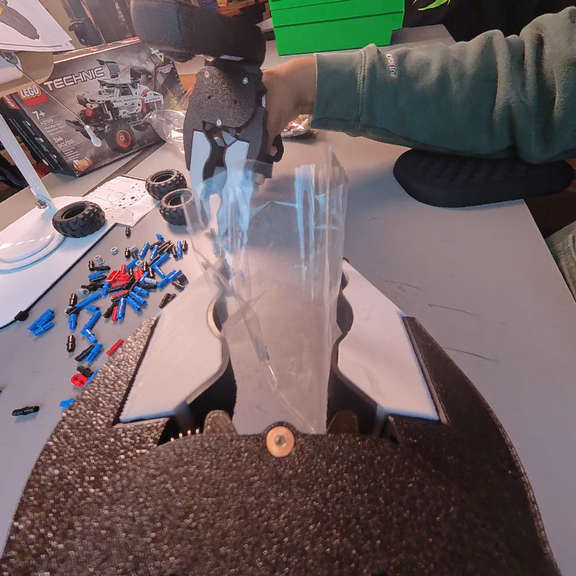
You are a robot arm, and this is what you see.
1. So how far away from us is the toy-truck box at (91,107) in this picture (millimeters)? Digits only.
408
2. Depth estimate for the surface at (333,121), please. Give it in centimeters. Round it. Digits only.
29
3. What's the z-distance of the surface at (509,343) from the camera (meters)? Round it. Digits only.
0.18
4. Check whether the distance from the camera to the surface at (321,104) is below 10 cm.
No
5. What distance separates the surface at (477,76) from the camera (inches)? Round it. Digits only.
10
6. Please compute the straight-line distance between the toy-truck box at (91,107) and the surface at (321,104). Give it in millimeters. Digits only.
402
